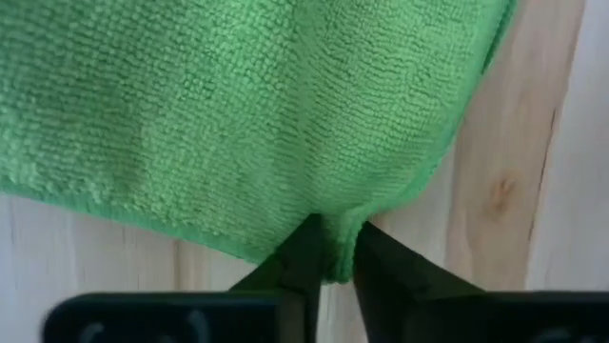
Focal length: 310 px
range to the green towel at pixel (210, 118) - 4 inches
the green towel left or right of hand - Left
